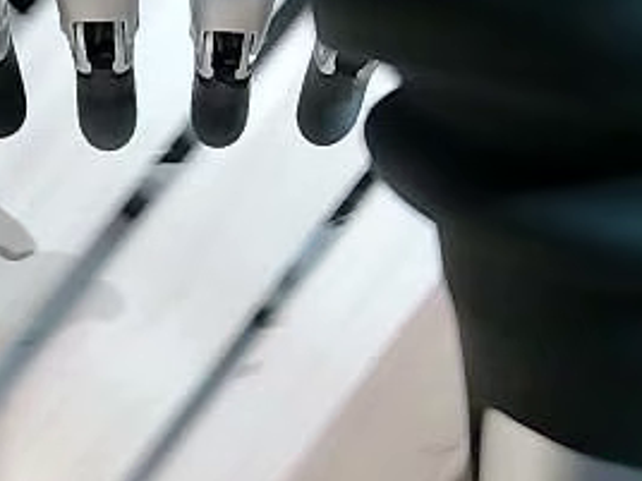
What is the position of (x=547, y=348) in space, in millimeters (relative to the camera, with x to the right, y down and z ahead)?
(15, 8, 57)

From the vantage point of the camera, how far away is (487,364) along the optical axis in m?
0.06

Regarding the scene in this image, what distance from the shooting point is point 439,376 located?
300 mm

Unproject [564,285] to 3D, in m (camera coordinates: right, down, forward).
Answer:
(0.015, 0.003, 0.054)

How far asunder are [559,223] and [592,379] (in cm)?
1.2

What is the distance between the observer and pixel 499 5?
52 millimetres

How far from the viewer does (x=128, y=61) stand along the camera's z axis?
0.15 m

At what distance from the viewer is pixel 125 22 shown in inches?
5.69

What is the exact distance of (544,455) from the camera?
6.0 centimetres

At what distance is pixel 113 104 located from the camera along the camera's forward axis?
0.528 ft

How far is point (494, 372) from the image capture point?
61mm

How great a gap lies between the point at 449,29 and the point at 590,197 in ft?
0.05

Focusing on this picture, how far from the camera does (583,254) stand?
0.171 ft

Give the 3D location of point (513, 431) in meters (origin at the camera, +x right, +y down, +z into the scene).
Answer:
(0.015, 0.015, 0.062)
